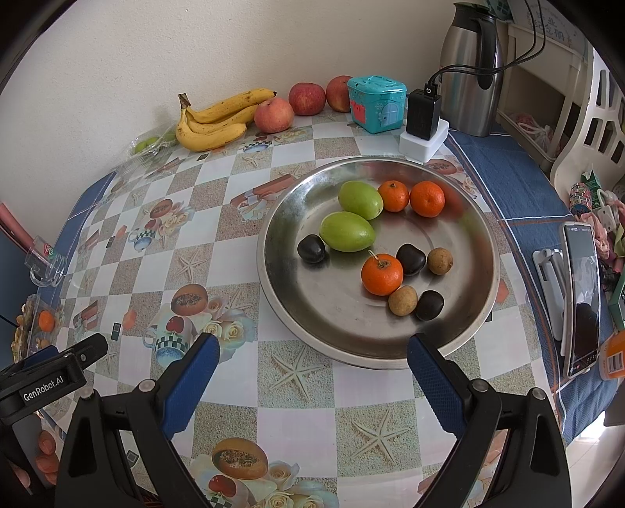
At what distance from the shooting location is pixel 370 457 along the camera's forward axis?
5.60 inches

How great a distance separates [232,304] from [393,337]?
156 mm

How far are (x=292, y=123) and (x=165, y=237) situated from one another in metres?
0.306

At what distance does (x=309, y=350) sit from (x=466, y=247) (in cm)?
18.7

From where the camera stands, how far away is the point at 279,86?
0.413 metres

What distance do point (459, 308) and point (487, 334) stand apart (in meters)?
0.041

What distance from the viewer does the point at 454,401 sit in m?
0.061

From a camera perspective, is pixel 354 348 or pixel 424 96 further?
pixel 424 96

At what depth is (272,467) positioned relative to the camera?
0.146 metres

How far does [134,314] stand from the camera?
0.802 feet

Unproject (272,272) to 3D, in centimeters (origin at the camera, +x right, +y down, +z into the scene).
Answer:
(-3.5, 0.4, 21.2)

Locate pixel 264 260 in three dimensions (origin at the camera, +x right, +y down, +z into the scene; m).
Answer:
(-0.042, -0.007, 0.212)

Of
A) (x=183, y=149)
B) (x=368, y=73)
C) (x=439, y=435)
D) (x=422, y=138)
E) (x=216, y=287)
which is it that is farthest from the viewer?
(x=183, y=149)

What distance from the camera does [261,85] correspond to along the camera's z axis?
41.0 cm

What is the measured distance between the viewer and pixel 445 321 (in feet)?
0.603

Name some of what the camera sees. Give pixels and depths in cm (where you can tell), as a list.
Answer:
- phone [582,296]
- charger [422,117]: 24.5 cm
- teal box [374,104]: 28.9 cm
- steel kettle [471,70]
- steel plate [461,332]: 15.4 cm

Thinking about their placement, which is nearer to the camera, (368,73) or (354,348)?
(354,348)

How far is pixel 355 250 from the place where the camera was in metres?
0.225
